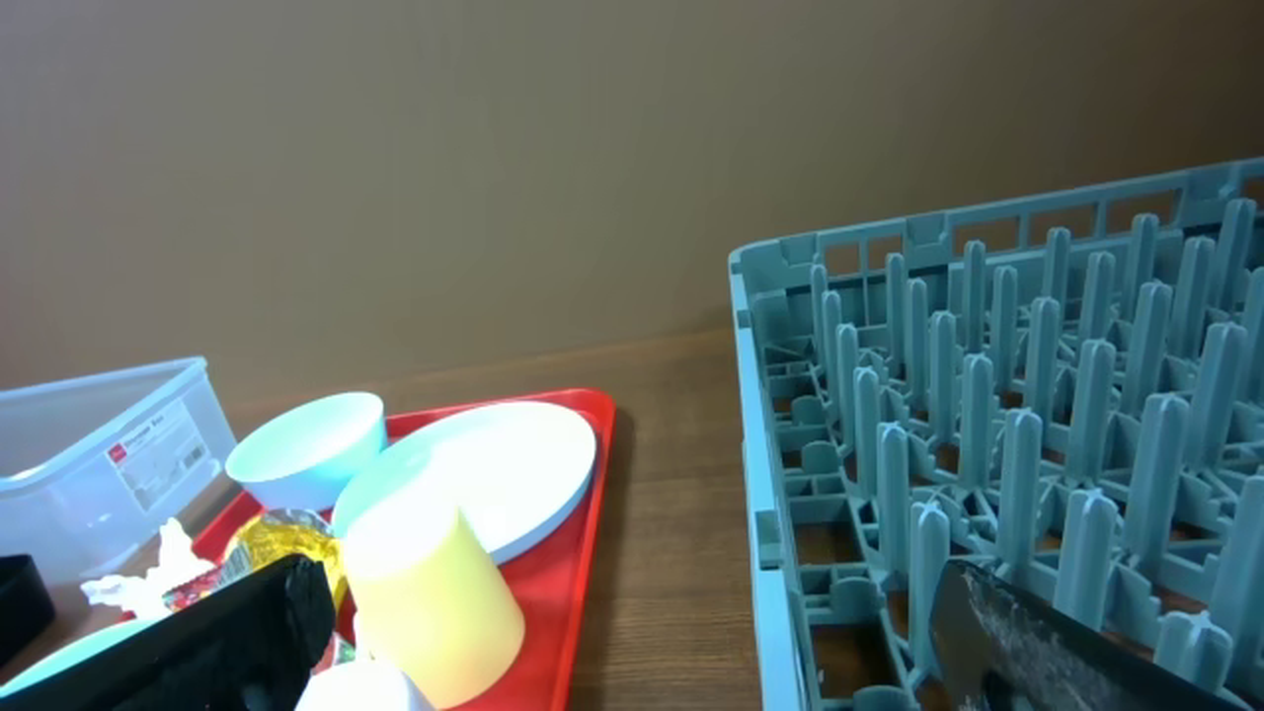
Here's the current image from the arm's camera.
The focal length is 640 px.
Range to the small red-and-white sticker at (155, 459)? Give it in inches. 20 inches
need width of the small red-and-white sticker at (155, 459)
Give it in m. 0.07 metres
